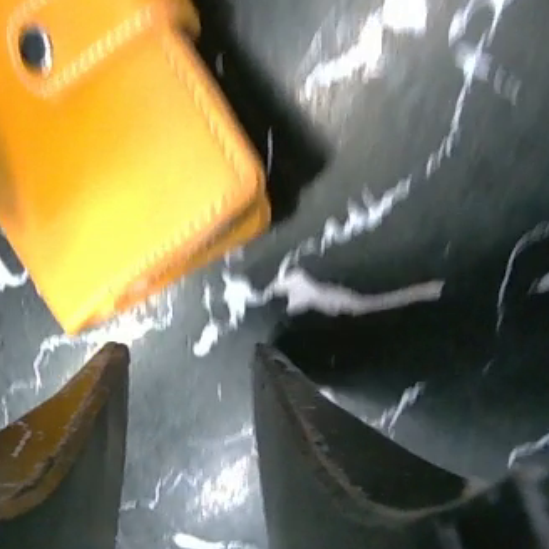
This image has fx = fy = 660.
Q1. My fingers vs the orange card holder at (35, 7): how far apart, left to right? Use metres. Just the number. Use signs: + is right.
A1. -0.032

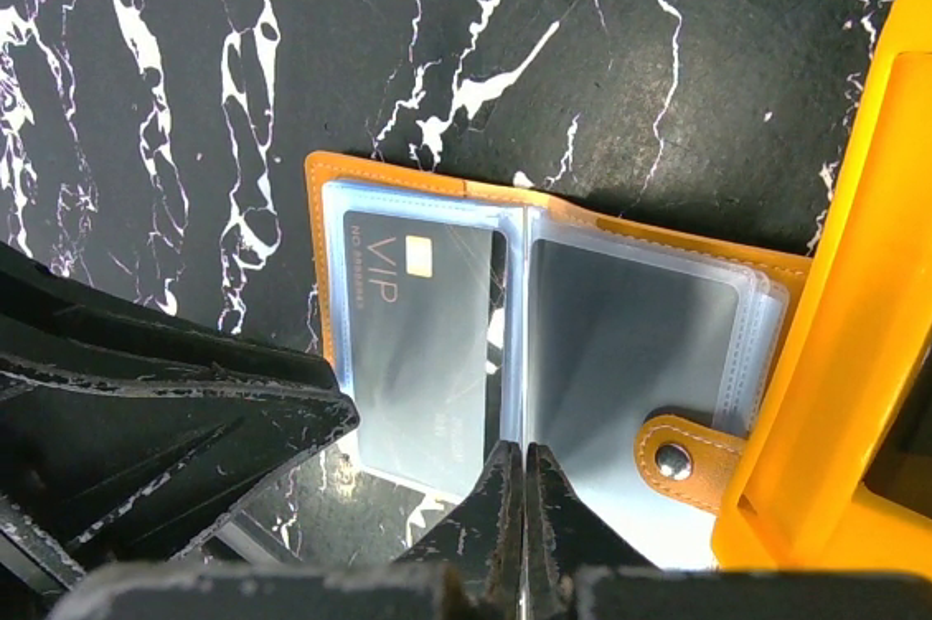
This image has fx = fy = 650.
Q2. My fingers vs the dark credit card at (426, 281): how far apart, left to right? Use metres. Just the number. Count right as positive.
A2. -0.028

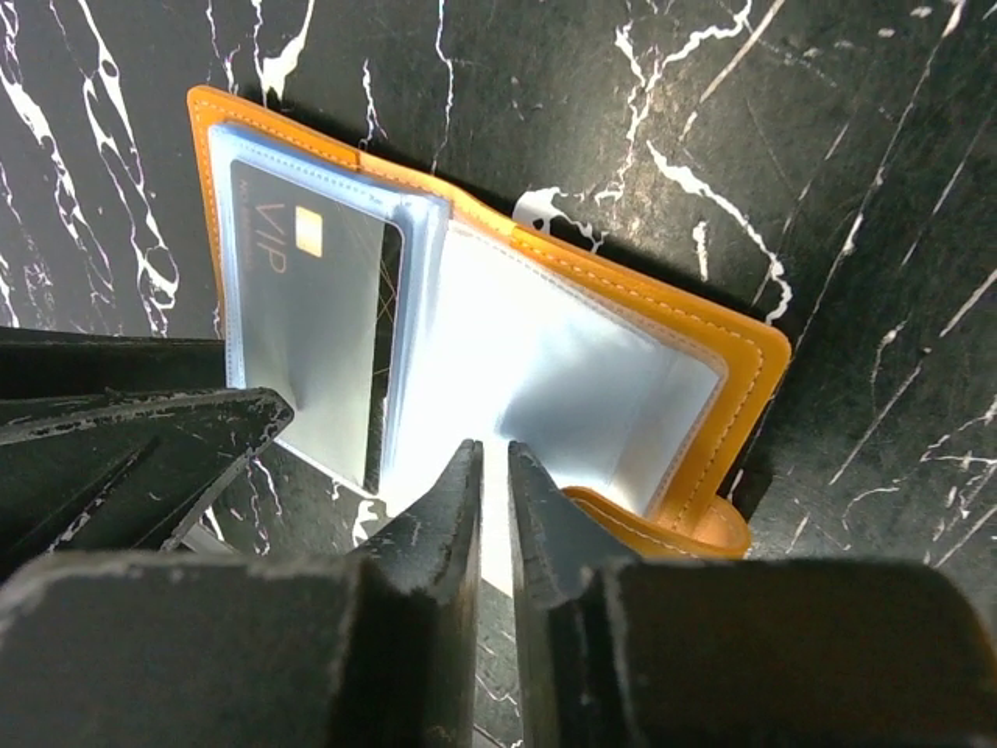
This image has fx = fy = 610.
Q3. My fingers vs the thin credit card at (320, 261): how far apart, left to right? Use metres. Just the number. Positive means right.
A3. -0.043

